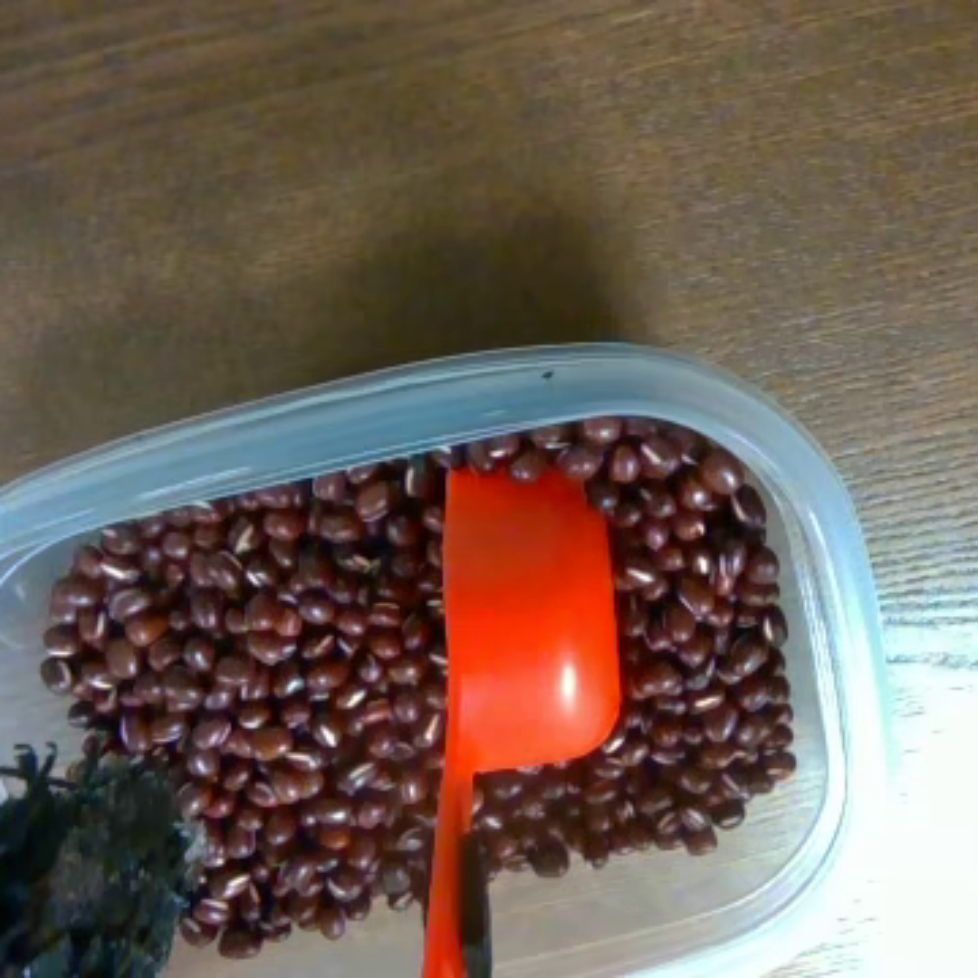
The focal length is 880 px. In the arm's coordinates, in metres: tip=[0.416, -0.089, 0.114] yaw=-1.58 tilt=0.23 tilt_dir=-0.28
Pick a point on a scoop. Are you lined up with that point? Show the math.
Scoop: at (531, 634)
Where the gripper would land: (597, 618)
Error right in the picture: about -0.011 m
Error up in the picture: about -0.001 m
Picture right, in the arm's axes = (cos(yaw), sin(yaw)) = (cos(-1.58), sin(-1.58)) = (-0.009, -1.000)
Picture up, in the arm's axes = (-sin(yaw), cos(yaw)) = (1.000, -0.009)
Move = error right * picture right + error up * picture up = -0.011 * (-0.009, -1.000) + (-0.001) * (1.000, -0.009) = (-0.001, 0.011) m
Goal = tip + move = (0.416, -0.089) + (-0.001, 0.011) = (0.415, -0.078) m
Distance to move = sqrt((-0.001)^2 + 0.011^2) = 0.011 m
Lined up (within 0.02 m)? 0.011 < 0.02, so yes
